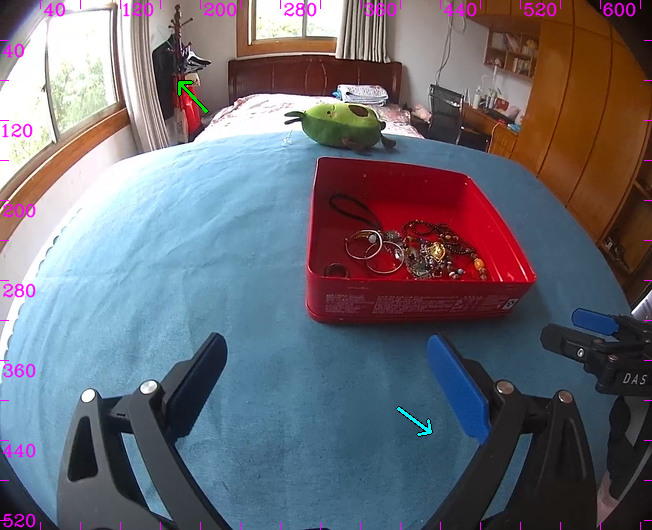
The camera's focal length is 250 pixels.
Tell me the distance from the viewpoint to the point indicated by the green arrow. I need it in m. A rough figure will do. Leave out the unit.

1.42

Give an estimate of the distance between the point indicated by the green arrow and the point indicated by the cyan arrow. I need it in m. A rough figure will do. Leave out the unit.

2.53

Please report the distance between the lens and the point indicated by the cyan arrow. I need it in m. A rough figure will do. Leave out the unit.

0.17

